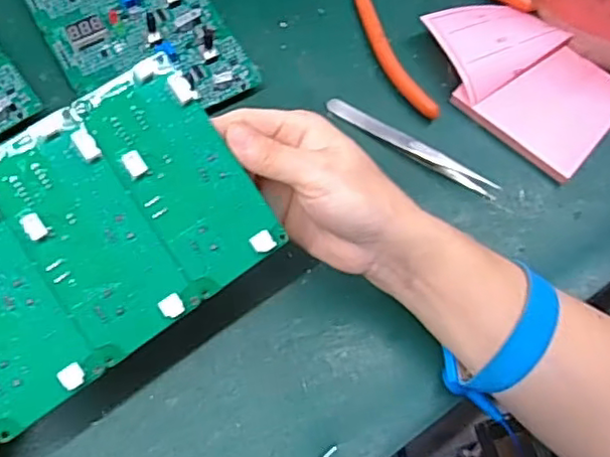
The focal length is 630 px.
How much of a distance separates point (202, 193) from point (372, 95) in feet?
0.554

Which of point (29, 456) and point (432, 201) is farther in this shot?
point (432, 201)

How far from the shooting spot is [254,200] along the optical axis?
0.949 feet

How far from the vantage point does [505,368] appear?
316 millimetres

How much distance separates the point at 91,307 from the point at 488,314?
18.4 centimetres

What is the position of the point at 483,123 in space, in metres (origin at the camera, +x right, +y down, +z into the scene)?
(0.110, -0.067, 0.408)

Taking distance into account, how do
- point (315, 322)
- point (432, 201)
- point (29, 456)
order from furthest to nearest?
point (432, 201)
point (315, 322)
point (29, 456)

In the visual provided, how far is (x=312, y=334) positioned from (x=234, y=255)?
8.4 cm

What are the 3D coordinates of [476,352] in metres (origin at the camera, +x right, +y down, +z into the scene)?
(0.081, 0.060, 0.320)

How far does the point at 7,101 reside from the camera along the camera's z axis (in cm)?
35.5

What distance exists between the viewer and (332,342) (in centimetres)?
34.7

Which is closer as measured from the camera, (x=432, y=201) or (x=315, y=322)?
(x=315, y=322)

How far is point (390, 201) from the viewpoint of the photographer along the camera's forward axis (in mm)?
291

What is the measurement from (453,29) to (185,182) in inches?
8.70

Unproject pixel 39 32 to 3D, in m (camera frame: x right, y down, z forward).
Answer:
(-0.173, -0.127, 0.387)

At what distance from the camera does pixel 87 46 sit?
0.382 meters

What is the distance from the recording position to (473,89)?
1.327 feet

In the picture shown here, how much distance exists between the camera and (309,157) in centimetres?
28.6

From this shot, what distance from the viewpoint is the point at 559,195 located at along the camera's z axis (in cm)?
40.0

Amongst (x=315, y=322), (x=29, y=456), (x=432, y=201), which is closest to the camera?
(x=29, y=456)

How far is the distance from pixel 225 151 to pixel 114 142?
0.051 m

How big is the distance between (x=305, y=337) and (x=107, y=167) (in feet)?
0.468
